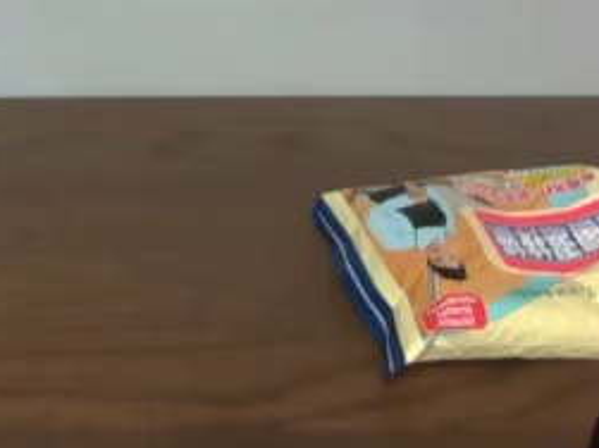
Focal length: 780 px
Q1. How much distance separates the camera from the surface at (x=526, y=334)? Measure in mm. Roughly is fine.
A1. 363 mm

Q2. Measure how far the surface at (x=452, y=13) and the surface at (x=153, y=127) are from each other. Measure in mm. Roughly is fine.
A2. 243 mm

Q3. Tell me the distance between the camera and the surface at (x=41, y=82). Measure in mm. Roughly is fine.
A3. 580 mm

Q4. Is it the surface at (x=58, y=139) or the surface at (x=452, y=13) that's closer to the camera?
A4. the surface at (x=58, y=139)

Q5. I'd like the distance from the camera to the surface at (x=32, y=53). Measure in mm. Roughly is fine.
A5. 567 mm

